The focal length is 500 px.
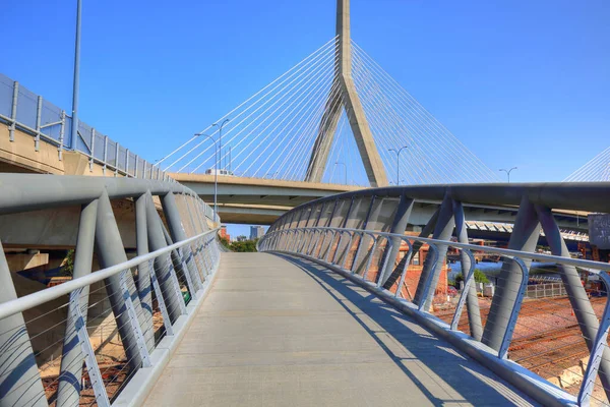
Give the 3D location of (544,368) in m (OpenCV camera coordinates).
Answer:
(6.76, 4.67, 14.19)

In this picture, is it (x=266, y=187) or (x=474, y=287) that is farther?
(x=266, y=187)

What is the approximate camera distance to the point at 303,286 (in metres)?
9.20

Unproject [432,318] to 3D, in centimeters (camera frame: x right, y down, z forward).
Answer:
(148, 134, 582)

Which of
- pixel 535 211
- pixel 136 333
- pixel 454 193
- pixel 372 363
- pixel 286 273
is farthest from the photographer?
pixel 286 273

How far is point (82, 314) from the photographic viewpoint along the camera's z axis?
2932 mm

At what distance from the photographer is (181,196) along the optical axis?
10273 mm

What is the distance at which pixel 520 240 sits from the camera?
18.0ft

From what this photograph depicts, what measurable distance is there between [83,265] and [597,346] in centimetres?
367

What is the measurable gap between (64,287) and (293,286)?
22.2ft

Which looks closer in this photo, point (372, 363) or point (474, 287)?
point (372, 363)

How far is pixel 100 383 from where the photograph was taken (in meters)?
2.92

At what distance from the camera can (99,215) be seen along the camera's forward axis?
4.60 m

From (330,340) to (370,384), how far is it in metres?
1.31

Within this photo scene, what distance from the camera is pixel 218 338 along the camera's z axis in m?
5.28

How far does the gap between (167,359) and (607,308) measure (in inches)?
135

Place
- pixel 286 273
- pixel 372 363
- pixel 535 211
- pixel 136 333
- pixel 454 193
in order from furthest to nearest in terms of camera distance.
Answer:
pixel 286 273 > pixel 454 193 > pixel 535 211 > pixel 372 363 > pixel 136 333

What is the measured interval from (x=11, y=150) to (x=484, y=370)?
1155 cm

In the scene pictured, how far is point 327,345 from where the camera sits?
16.4 feet

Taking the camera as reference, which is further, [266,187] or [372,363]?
[266,187]

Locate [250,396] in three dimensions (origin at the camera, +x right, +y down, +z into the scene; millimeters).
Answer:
(-396, 1401, 3652)

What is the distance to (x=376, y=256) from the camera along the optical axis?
37.6 feet

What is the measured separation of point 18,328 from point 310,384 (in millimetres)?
2109
